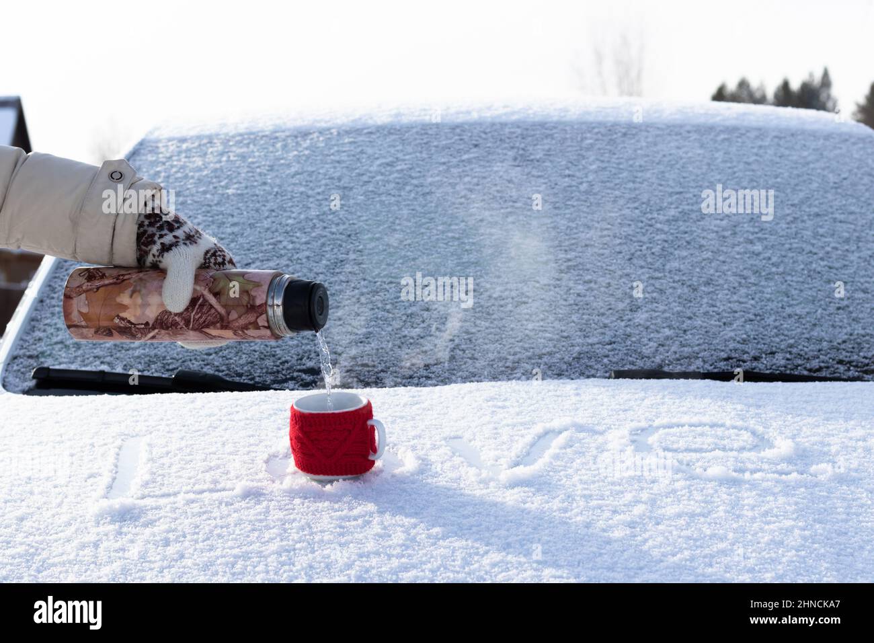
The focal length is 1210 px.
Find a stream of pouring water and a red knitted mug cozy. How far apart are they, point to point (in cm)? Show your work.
Stream of pouring water: at (325, 366), depth ≈ 145.1 cm
Red knitted mug cozy: at (333, 441), depth ≈ 121.0 cm
Gap in the image plane ≈ 7.2 cm
Depth gap = 145.1 - 121.0 = 24.1 cm
Total distance = sqrt(gap in the image plane^2 + depth gap^2) = sqrt(7.2^2 + 24.1^2) = 25.2 cm
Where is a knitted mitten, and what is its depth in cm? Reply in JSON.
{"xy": [177, 256], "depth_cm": 122.5}
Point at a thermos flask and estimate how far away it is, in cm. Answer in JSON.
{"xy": [206, 310], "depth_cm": 121.6}
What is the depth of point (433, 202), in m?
1.67
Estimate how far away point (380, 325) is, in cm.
153.9
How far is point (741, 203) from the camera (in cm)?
167.8
